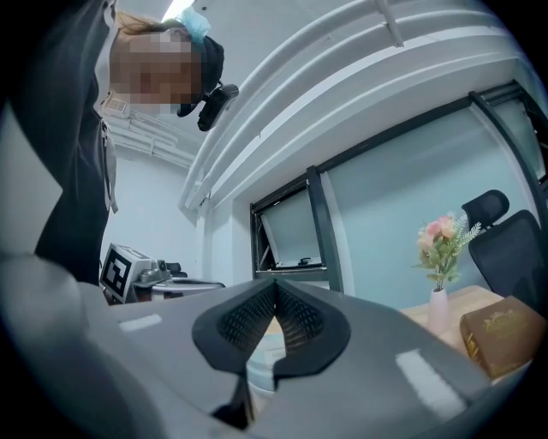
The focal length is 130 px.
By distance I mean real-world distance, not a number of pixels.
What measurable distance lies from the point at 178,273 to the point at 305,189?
1978 mm

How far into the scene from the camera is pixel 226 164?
46.69 inches

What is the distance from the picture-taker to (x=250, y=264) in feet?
4.68

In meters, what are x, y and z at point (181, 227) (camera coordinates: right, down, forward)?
(-1.573, 0.133, 1.873)

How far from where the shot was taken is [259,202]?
159.6 cm

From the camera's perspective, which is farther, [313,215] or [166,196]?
[166,196]

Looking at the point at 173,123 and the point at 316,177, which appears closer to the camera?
the point at 316,177

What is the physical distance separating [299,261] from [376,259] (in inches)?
31.56

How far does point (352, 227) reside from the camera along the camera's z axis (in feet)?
2.88

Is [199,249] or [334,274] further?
[199,249]

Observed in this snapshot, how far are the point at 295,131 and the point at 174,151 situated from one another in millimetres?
1985

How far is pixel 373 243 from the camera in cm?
75.3

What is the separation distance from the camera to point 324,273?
34.81 inches

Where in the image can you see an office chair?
[507,244]

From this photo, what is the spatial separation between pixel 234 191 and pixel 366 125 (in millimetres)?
1471

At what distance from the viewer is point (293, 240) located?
1416 millimetres

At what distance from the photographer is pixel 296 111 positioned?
2.598ft

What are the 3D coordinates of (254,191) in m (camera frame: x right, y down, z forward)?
(-0.240, -0.310, 1.398)
